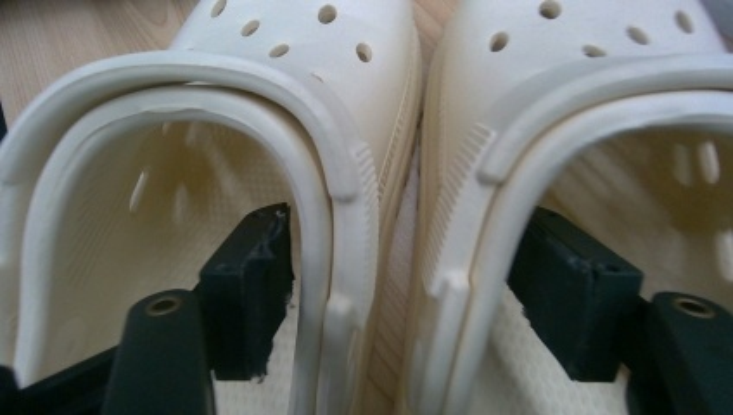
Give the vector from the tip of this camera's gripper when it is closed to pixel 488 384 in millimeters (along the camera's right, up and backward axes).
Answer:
(37, -59, -26)

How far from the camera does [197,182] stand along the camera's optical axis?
170 millimetres

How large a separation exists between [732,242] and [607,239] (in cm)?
4.5

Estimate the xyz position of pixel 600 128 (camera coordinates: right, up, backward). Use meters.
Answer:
(0.042, 0.014, -0.067)

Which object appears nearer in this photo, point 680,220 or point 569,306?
point 569,306

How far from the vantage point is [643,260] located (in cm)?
15.0

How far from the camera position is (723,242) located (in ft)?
0.49

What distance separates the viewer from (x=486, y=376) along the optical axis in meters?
0.14

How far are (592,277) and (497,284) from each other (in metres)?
0.02

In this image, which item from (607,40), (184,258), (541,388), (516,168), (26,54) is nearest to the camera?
(516,168)

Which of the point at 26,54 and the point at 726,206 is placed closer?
the point at 726,206

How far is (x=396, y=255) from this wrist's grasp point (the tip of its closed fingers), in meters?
0.05

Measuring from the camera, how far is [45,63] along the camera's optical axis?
22.3 cm

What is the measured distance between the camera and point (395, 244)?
0.16 meters

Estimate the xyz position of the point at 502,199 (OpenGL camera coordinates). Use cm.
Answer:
(2.3, 0.1, -6.3)

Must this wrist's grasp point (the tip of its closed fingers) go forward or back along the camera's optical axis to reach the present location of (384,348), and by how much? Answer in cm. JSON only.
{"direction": "forward", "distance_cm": 3.4}

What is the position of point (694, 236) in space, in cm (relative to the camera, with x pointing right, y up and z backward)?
(13.3, -1.2, -15.2)

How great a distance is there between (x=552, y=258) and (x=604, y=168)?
0.12 metres

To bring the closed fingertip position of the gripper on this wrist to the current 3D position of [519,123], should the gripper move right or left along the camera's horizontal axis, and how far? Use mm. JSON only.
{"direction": "right", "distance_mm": 17}

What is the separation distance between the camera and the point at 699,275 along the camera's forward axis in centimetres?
14.6

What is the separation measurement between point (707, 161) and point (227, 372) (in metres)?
0.20

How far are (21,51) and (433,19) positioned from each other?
0.25 meters

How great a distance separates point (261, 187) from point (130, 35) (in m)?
0.14

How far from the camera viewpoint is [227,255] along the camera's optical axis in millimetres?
72

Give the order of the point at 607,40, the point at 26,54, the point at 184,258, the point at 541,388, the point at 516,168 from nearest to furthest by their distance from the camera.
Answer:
the point at 516,168 → the point at 607,40 → the point at 541,388 → the point at 184,258 → the point at 26,54

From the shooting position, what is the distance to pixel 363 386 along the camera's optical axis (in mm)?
140
